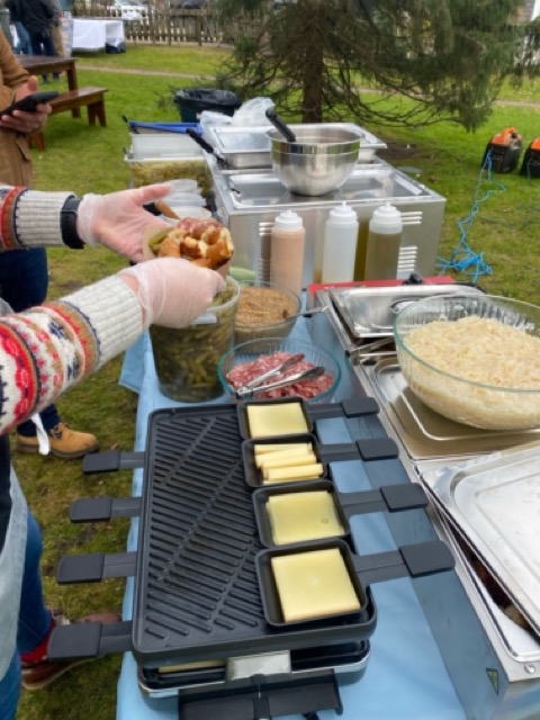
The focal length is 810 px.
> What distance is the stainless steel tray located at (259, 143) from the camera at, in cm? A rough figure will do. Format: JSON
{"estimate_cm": 197}
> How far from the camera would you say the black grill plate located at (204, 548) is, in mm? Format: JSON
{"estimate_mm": 955}
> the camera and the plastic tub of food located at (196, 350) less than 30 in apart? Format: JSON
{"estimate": false}
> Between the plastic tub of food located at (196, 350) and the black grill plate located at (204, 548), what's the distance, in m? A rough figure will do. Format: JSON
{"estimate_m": 0.43}
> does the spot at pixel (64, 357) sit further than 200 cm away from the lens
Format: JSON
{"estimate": false}
